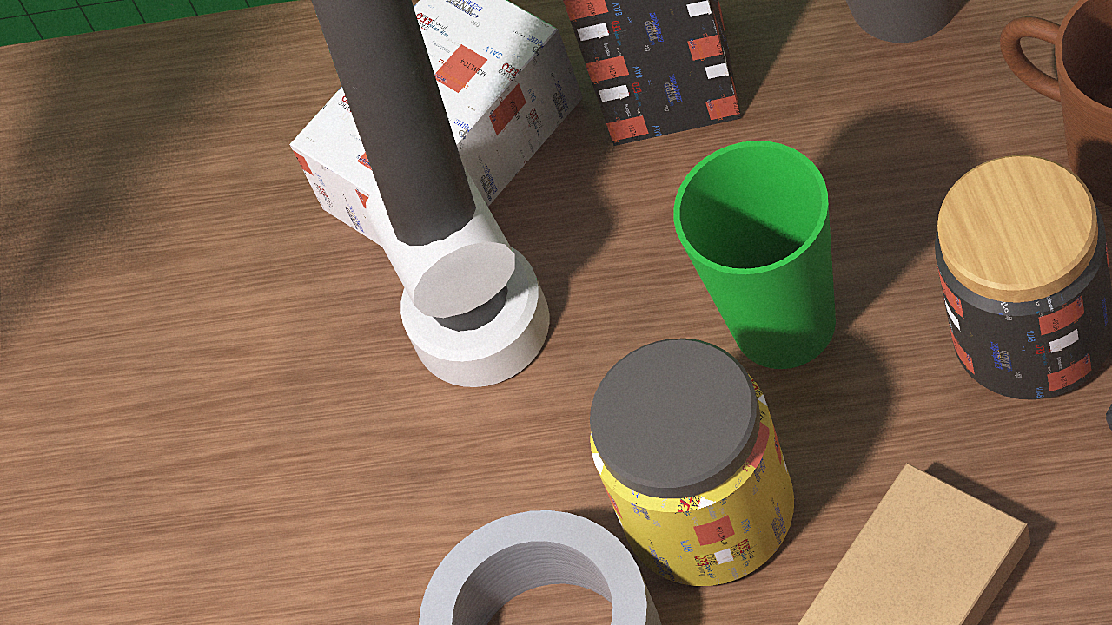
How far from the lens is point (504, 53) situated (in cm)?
160.4

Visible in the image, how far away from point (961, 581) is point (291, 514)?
33.9 cm

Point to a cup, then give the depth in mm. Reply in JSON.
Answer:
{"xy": [758, 228], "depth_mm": 1541}

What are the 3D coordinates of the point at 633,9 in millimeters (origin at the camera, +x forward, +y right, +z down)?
(1542, 38, -147)

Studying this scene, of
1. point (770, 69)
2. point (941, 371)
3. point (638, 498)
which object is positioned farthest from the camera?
point (770, 69)

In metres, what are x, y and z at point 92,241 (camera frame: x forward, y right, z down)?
(1.679, -0.246, -0.038)

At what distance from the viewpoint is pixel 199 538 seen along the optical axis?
157.6 cm

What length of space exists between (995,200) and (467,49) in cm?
30.3

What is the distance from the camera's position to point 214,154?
1692 millimetres

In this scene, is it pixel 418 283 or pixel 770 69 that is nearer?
pixel 418 283

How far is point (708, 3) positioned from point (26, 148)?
1.332ft

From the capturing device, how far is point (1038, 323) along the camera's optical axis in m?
1.45

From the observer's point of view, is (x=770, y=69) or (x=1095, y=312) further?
(x=770, y=69)

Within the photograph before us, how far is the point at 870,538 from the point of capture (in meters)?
1.48

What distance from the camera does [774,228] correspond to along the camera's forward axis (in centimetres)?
154.2

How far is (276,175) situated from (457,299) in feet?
0.65

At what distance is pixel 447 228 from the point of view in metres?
1.49

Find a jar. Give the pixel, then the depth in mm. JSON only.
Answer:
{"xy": [691, 462], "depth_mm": 1421}

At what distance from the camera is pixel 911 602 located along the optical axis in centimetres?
145.6
